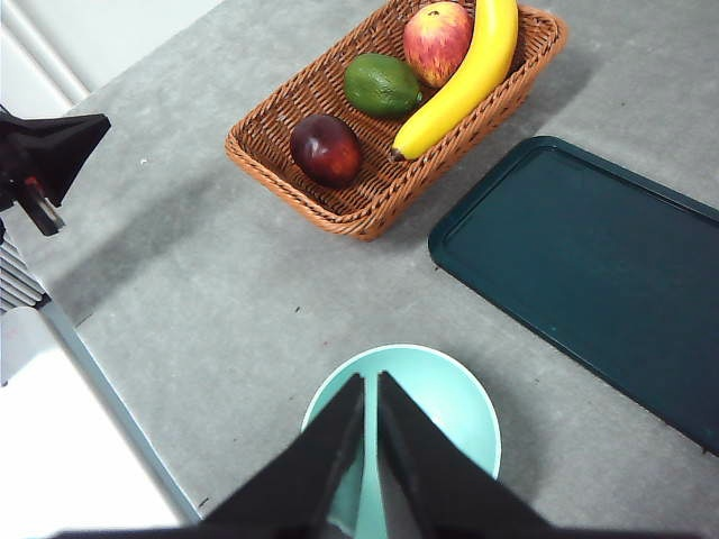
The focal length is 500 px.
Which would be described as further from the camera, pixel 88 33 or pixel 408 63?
pixel 88 33

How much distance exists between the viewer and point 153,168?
57.3 cm

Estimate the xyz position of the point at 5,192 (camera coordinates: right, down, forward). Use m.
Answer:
(-0.269, -0.056, 0.375)

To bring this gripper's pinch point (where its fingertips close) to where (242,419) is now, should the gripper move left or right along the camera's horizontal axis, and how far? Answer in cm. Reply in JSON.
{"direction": "left", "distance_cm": 9.7}

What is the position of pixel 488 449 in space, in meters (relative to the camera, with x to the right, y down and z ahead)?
(0.068, 0.103, 0.287)

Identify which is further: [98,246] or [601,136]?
[98,246]

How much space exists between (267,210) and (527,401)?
297 mm

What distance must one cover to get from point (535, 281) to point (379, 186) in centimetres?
16.6

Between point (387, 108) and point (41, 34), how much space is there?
961mm

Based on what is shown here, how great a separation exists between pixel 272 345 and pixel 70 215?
1.033 feet

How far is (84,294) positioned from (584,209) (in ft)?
1.519

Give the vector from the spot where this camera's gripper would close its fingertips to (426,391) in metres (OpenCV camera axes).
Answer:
(0.037, 0.052, 0.212)

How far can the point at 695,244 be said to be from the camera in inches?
14.75

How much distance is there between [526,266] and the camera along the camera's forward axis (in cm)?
39.7

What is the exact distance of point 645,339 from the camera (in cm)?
34.6

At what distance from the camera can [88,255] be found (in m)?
0.521

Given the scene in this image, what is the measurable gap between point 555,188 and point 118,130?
0.516m

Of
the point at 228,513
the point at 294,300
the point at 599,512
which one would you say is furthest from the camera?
the point at 294,300

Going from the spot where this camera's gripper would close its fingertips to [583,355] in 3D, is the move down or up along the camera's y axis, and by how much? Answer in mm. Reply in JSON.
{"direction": "down", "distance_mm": 30}

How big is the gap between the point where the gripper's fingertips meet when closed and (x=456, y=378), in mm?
201

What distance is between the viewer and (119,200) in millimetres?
556

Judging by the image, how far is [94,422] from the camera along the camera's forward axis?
1.361 ft

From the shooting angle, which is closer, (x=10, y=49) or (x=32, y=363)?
(x=32, y=363)

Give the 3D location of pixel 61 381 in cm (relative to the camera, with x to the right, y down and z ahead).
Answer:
(-26.8, 9.9, 44.4)

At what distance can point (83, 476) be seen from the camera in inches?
15.41

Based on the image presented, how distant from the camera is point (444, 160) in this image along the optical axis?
0.411 m

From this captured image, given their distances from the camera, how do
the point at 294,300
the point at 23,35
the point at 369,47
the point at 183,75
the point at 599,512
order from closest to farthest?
the point at 599,512 < the point at 294,300 < the point at 369,47 < the point at 183,75 < the point at 23,35
